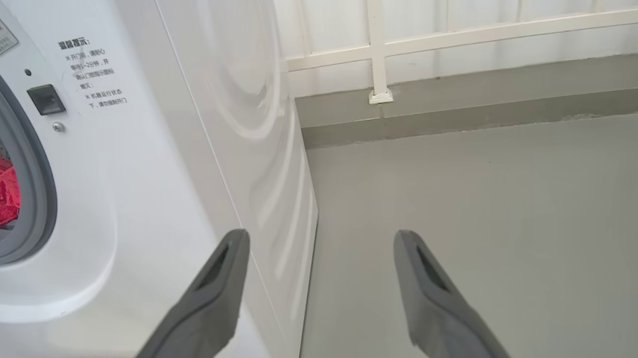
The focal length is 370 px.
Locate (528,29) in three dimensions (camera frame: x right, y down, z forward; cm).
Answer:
(61.7, -43.9, 111.9)

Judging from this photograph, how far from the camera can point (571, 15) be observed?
109.0cm

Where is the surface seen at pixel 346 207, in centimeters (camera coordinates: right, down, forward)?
(6.9, 7.2, 90.7)

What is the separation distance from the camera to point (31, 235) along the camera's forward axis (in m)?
0.367

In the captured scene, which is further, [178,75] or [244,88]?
[244,88]

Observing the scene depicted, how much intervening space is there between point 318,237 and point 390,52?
67.4 cm

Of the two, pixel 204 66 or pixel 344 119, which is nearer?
pixel 204 66

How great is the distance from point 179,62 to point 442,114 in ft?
3.109

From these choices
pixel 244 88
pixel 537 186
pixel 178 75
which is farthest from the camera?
pixel 537 186

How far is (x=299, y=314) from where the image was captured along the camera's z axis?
60.4cm

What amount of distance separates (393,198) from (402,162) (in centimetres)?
17.0

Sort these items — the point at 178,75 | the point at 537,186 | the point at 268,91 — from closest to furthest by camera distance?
the point at 178,75 → the point at 268,91 → the point at 537,186

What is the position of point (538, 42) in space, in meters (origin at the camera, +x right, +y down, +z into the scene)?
(0.705, -0.439, 1.219)

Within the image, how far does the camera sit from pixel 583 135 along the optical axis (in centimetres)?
98.3

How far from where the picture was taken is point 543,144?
97.8 centimetres

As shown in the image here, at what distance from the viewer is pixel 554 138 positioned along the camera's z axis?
39.35 inches

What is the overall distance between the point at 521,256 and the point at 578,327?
16.2 cm

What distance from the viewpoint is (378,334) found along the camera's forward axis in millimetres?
588

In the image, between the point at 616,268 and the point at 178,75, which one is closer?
the point at 178,75

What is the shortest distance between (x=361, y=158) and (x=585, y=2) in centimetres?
77.2

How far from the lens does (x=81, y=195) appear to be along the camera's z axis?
13.23 inches

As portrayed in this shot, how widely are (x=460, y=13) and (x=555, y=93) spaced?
36.5 centimetres

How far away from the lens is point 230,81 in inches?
15.98
